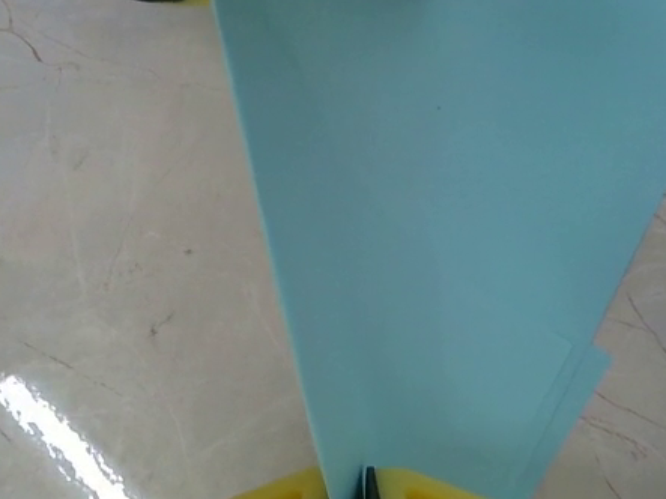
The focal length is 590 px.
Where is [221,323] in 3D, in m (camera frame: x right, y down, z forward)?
(-0.022, 0.015, 0.115)

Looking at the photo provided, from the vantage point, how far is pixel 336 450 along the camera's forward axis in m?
0.106

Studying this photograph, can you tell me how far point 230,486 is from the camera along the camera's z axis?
10.7 cm

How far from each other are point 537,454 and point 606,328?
1.05 inches

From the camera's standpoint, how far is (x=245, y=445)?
0.109 meters

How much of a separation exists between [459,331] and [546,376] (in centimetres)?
1.8

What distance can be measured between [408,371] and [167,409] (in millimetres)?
46

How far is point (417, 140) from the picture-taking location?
0.119 meters

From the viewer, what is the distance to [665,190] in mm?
113

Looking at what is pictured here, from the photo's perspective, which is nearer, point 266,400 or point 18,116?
point 266,400

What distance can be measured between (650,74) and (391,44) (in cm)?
5.3

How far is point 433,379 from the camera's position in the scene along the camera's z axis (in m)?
0.109

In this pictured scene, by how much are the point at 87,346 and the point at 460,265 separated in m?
0.075

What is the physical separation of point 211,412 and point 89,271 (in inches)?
1.51

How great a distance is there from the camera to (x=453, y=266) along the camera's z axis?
0.371 ft

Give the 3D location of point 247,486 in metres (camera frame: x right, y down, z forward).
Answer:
(-0.016, 0.044, 0.107)

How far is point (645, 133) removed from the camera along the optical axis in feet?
0.381

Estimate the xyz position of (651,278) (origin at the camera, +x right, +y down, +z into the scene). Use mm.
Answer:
(60, 6, 109)

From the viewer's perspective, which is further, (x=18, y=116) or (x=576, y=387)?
(x=18, y=116)

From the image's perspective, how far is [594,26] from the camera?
122 millimetres
